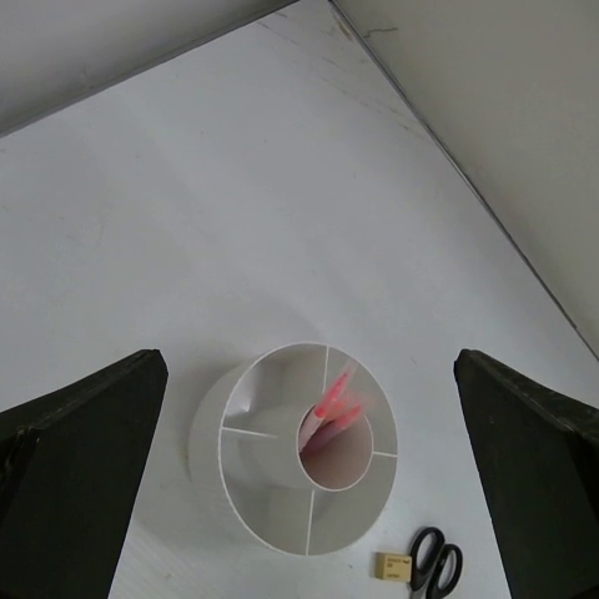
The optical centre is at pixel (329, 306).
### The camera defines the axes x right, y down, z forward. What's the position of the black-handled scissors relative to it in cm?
(9.7, 25.6, 47.6)

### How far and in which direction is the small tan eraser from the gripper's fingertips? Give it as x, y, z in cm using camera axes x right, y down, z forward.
(6.6, 22.4, 29.8)

